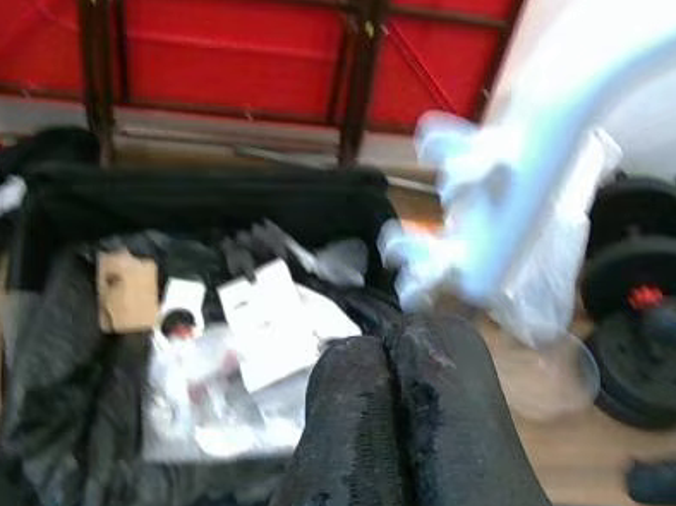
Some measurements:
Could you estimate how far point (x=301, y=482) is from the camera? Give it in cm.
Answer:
7.4 centimeters
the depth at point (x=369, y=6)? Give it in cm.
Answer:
97.2 centimeters
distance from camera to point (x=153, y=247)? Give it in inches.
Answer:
35.5 inches
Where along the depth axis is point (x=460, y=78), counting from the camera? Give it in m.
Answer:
1.130 meters
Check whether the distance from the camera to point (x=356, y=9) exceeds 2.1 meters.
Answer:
nope
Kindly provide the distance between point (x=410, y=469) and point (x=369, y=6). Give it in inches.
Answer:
38.4 inches
